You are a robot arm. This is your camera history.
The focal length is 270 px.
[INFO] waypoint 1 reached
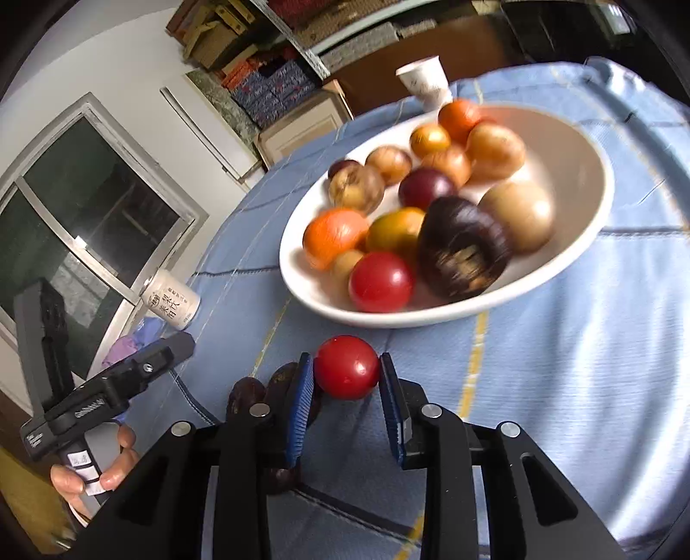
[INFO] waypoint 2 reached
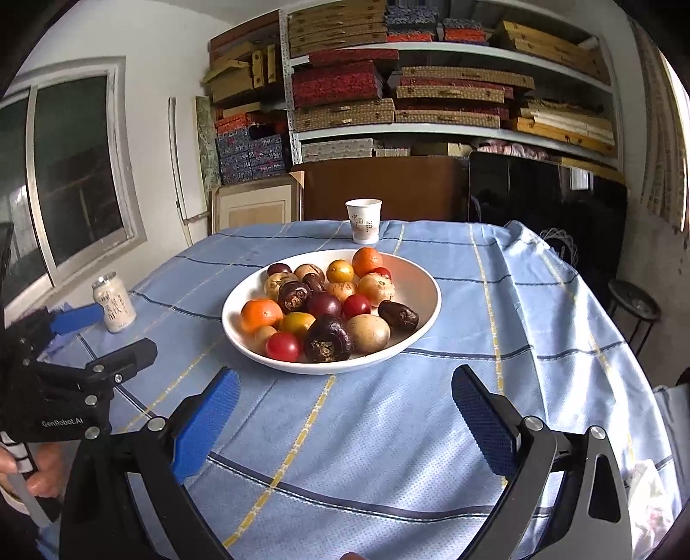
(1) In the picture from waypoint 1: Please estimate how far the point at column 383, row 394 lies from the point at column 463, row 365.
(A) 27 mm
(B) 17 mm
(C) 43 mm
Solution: (C)
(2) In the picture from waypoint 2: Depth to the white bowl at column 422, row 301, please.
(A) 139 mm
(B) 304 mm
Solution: (B)
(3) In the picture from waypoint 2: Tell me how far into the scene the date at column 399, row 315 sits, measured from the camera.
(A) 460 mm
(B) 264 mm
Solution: (B)
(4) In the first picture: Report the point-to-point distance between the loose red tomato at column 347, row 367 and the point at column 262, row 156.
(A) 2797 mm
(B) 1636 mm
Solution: (B)
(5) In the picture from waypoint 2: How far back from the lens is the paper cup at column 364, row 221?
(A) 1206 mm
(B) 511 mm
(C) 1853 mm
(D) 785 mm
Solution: (B)
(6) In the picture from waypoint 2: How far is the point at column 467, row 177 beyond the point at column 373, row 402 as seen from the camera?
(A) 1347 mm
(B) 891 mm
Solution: (B)
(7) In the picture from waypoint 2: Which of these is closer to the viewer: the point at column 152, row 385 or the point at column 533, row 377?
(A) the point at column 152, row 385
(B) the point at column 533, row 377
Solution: (B)
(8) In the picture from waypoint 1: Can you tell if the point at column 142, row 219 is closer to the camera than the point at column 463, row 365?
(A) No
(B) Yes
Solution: (A)
